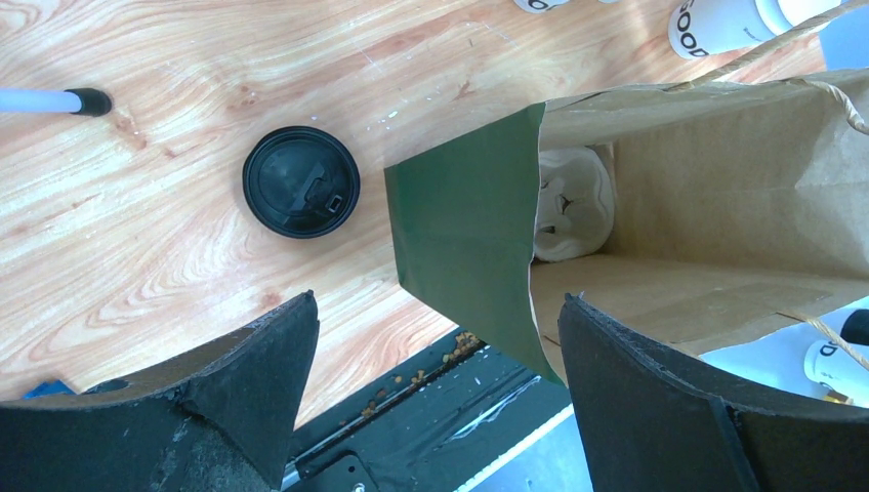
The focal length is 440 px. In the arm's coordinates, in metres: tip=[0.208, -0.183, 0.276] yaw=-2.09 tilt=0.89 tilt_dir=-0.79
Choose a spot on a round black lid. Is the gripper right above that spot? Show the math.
Round black lid: at (299, 166)
Going straight down, the gripper lands at: (345, 254)
Offset right in the picture ≈ -0.040 m
Offset up in the picture ≈ 0.075 m
Picture right, in the arm's axes = (cos(yaw), sin(yaw)) = (cos(-2.09), sin(-2.09)) = (-0.496, -0.868)
Picture up, in the arm's axes = (-sin(yaw), cos(yaw)) = (0.868, -0.496)
Move = offset right × picture right + offset up × picture up = -0.040 × (-0.496, -0.868) + 0.075 × (0.868, -0.496) = (0.085, -0.002) m
Goal = tip + move = (0.208, -0.183) + (0.085, -0.002) = (0.293, -0.185) m
Distance to move = √(0.085² + (-0.002)²) = 0.085 m
Lined up (within 0.02 m)? 0.085 ≥ 0.02, so no
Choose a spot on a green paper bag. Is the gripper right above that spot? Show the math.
Green paper bag: at (737, 159)
Going straight down, the gripper lands at: (345, 254)
Offset right in the picture ≈ 0.242 m
Offset up in the picture ≈ 0.075 m
Picture right, in the arm's axes = (cos(yaw), sin(yaw)) = (cos(-2.09), sin(-2.09)) = (-0.496, -0.868)
Picture up, in the arm's axes = (-sin(yaw), cos(yaw)) = (0.868, -0.496)
Move = offset right × picture right + offset up × picture up = 0.242 × (-0.496, -0.868) + 0.075 × (0.868, -0.496) = (-0.055, -0.247) m
Goal = tip + move = (0.208, -0.183) + (-0.055, -0.247) = (0.153, -0.430) m
Distance to move = √((-0.055)² + (-0.247)²) = 0.253 m
Lined up (within 0.02 m)? 0.253 ≥ 0.02, so no
